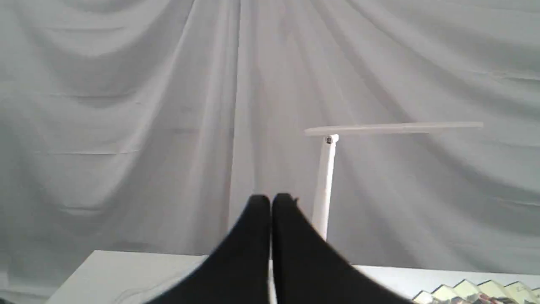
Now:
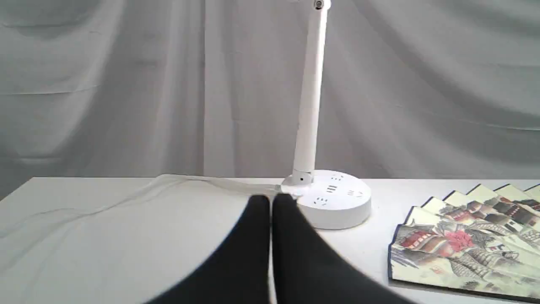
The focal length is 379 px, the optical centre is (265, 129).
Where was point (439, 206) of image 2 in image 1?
[427, 300]
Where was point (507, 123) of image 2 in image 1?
[513, 198]
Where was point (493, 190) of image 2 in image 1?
[476, 285]
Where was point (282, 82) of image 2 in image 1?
[301, 153]
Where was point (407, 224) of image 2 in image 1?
out of view
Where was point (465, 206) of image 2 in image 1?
[449, 300]
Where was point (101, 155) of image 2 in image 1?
[137, 210]
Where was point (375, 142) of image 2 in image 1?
[387, 209]
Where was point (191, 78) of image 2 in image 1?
[221, 146]
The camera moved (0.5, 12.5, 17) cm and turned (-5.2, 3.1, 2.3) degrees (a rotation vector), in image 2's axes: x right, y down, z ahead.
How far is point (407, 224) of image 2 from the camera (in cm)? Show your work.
Match in image 1: out of view, so can't triangulate
Depth by eye ≈ 56.4 cm
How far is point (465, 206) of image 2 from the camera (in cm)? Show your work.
Match in image 1: (449, 300)
Lens distortion: small
With the camera's turn undone = (449, 300) rotated by (5.2, -3.1, -2.3) degrees = (424, 250)
Shift in y = 250 - 206 = 44 px
Pixels from centre = 250 - 129 = 121 px
Depth = (focal length · move down - pixels from centre · move ahead) / shift = (379 · 12.5 - 121 · 17) / 44 = (4737.5 - 2057) / 44 = 2680.5 / 44 = 60.9 cm
